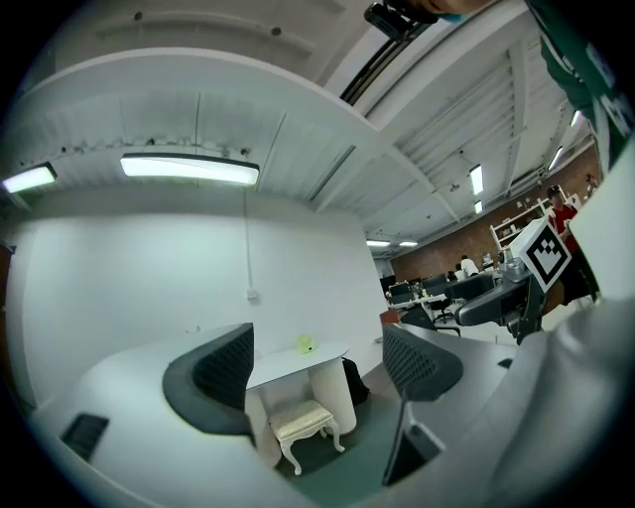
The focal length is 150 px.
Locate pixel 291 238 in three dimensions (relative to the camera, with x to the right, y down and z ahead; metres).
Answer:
(-0.341, -0.168, 1.757)

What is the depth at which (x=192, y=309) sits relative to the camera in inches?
38.81

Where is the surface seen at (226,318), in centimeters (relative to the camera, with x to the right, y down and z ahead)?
(-80.3, 57.4, 110.8)

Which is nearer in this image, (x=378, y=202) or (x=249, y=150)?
(x=249, y=150)

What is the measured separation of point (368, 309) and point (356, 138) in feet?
6.75

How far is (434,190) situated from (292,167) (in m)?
2.39

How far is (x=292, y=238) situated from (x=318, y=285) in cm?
63.7

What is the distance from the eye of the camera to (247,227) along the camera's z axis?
1.51 meters

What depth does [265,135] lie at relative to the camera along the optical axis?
1099mm

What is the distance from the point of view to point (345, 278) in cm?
197.7

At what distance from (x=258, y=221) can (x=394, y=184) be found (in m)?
2.12

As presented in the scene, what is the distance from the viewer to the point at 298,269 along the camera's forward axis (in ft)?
5.43

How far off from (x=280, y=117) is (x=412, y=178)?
2123 millimetres

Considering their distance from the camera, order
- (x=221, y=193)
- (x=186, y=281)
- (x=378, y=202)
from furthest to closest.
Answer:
1. (x=378, y=202)
2. (x=221, y=193)
3. (x=186, y=281)

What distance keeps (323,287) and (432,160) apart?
235.8cm

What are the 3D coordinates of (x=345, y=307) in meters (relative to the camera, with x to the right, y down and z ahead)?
(0.326, 0.686, 1.804)

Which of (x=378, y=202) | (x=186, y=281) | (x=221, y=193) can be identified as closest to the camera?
(x=186, y=281)

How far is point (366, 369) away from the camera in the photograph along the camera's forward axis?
1.60m

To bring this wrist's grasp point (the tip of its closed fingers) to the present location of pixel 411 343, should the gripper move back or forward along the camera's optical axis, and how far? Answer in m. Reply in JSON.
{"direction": "back", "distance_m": 0.046}

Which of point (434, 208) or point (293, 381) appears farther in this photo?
point (434, 208)

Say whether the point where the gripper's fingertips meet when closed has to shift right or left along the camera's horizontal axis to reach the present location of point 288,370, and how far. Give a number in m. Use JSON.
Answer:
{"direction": "left", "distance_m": 0.207}

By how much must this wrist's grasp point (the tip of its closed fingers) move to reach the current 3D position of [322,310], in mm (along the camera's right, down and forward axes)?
(27, 598, 1518)

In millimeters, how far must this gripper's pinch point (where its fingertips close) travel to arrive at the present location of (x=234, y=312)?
1383

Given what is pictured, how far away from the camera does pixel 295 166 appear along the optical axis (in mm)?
1528

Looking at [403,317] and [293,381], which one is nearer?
[293,381]

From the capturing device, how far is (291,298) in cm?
148.9

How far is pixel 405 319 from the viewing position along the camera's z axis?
1608 millimetres
